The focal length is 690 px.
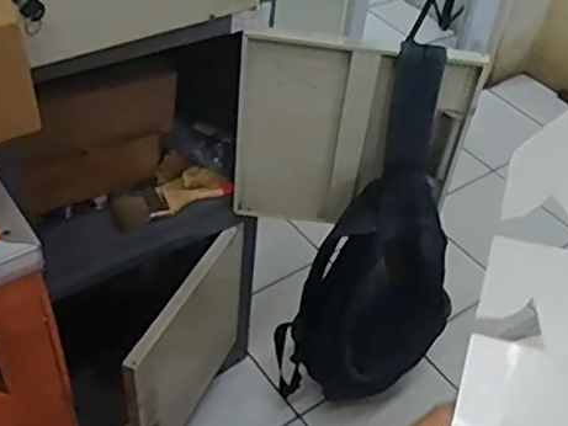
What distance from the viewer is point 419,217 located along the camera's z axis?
1.00m

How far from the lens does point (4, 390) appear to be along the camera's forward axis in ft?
1.69

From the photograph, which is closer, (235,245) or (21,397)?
(21,397)

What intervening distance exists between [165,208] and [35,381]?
0.52m

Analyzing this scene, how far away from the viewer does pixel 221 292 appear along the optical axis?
106.7cm

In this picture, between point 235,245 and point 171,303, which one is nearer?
point 171,303

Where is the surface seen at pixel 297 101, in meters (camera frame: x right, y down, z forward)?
(0.019, -0.154, 0.959)

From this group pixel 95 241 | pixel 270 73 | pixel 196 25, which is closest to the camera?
pixel 196 25

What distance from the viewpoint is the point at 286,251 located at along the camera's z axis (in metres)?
1.36

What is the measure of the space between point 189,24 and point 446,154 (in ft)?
1.31

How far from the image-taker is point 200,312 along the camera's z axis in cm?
100.9

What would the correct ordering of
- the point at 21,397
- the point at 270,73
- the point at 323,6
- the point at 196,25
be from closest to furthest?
the point at 21,397 < the point at 196,25 < the point at 270,73 < the point at 323,6

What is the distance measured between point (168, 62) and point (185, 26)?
0.545 ft

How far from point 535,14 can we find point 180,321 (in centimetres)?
136.2

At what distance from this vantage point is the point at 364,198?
0.96 metres

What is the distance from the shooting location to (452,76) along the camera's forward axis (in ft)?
2.88

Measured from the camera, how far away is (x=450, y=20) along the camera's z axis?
2.04 metres

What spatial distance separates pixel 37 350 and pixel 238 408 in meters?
0.82

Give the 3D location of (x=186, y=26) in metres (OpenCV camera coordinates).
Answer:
(-0.112, -0.215, 0.802)

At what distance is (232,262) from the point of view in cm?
107.2

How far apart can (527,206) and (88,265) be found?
2.354 ft

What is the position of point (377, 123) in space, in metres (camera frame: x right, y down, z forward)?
(0.125, -0.119, 0.920)

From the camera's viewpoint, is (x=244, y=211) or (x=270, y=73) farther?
(x=244, y=211)
